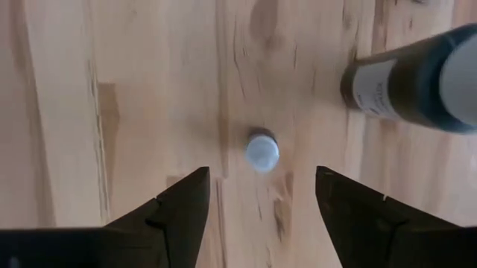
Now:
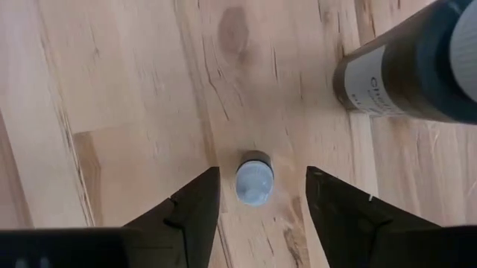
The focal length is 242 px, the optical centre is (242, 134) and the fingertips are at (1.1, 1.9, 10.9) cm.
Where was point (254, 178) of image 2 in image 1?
[266, 149]
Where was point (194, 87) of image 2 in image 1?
[219, 61]
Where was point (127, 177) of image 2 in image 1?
[143, 132]
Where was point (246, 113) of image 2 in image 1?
[261, 93]
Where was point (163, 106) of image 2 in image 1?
[188, 73]
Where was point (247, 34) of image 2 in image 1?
[275, 23]
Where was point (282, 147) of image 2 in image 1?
[287, 129]
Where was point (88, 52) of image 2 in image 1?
[125, 11]
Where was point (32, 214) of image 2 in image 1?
[47, 152]
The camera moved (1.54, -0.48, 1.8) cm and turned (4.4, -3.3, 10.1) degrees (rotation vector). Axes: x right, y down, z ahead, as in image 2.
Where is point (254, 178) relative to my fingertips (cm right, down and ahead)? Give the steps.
In image 1: (266, 149)
Lens distortion: small
Corrected for the turn = (266, 149) rotated by (-4.4, 3.3, -10.1) degrees = (284, 162)
Disparity in x = 284 - 254 = 30 px
Pixels from centre = 284 - 242 = 42 px
Depth = (focal length * move right - pixels from centre * move ahead) / disparity = (242 * 1.54 - 42 * 1.8) / 30 = (372.68 - 75.6) / 30 = 297.08 / 30 = 9.9 cm
Right of the camera = (x - centre x) * depth / focal length = (254 - 242) * 9.9 / 242 = 0.5 cm
Down from the camera = (y - centre y) * depth / focal length = (178 - 134) * 9.9 / 242 = 1.8 cm
From the fingertips = (right, down, depth) - fingertips = (0.5, 1.8, 9.9) - (1.1, 1.9, 10.9) = (-0.6, -0.1, -1.0) cm
Would closing now pinch that exact spot? yes
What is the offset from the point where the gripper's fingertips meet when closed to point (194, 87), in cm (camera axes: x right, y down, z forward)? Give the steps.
In image 1: (219, 61)
Lens distortion: small
Corrected for the turn = (219, 61) rotated by (-4.4, 3.3, -10.1) degrees = (223, 85)
Disparity in x = 223 - 194 = 29 px
Pixels from centre = 223 - 242 = -19 px
Depth = (focal length * move right - pixels from centre * move ahead) / disparity = (242 * 1.54 - (-19) * 1.8) / 29 = (372.68 - (-34.2)) / 29 = 406.88 / 29 = 14.0 cm
Right of the camera = (x - centre x) * depth / focal length = (194 - 242) * 14.0 / 242 = -2.8 cm
Down from the camera = (y - centre y) * depth / focal length = (87 - 134) * 14.0 / 242 = -2.7 cm
From the fingertips = (right, down, depth) - fingertips = (-2.8, -2.7, 14.0) - (1.1, 1.9, 10.9) = (-3.9, -4.6, 3.1) cm
Would closing now pinch that exact spot? no
